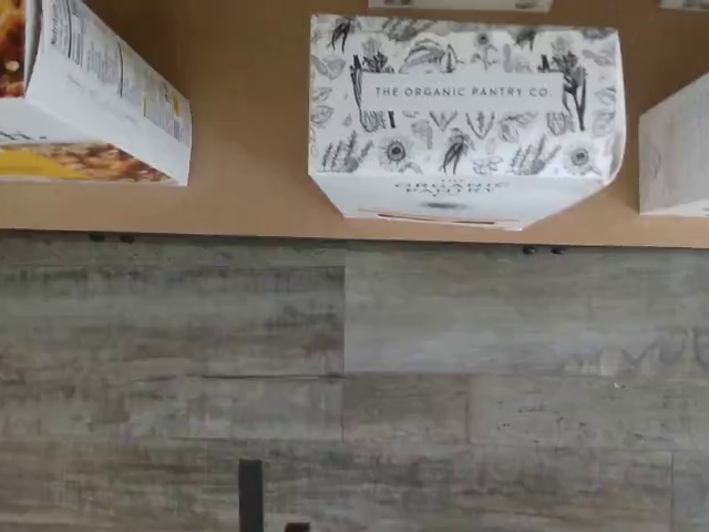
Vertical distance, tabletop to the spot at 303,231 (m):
0.00
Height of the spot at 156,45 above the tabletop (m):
0.00
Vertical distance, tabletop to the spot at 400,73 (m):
0.19
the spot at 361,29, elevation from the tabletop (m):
0.18
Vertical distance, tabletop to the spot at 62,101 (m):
0.17
